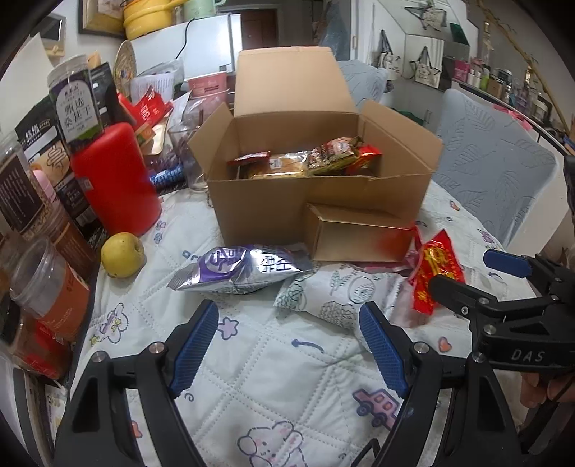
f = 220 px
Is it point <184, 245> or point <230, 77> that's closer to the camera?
Point <184, 245>
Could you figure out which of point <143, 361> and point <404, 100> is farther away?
Point <404, 100>
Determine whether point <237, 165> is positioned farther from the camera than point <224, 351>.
Yep
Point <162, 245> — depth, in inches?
About 9.1 inches
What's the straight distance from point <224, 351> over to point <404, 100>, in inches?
About 100.0 inches
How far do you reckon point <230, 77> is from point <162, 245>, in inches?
About 14.9 inches
